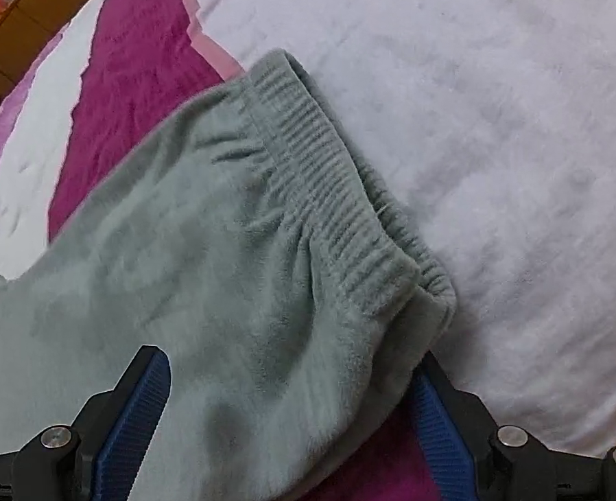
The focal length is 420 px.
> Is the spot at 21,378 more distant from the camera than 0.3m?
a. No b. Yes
a.
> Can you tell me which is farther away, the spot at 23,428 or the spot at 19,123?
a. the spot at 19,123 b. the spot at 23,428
a.
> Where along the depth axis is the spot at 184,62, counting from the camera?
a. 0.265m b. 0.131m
a.
